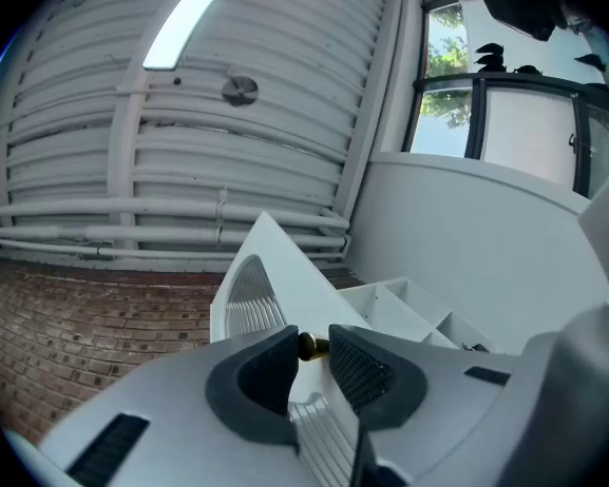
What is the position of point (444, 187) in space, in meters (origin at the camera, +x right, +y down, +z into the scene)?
(0.892, -0.367, 0.786)

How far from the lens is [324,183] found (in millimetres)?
1526

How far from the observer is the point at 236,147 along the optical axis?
1.069 metres

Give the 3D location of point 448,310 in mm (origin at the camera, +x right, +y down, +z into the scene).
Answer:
(722, 338, 599)

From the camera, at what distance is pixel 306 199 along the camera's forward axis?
149.5cm

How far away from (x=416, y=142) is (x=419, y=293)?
55.74 inches

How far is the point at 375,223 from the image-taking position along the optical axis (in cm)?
131.1

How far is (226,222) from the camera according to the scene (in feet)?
3.203

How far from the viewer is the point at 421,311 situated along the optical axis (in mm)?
728

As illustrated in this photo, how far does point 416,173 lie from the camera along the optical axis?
0.966 meters

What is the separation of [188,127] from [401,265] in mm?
1874

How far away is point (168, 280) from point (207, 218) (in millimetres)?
457

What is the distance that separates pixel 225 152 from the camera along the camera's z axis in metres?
1.040

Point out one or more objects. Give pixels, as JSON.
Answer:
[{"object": "louvred door", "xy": [279, 275]}]

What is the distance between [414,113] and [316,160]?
46.01 inches

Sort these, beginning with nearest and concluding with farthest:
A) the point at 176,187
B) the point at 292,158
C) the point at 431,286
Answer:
the point at 431,286 < the point at 176,187 < the point at 292,158

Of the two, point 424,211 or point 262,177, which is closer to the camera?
point 424,211

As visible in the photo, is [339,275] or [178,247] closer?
[178,247]
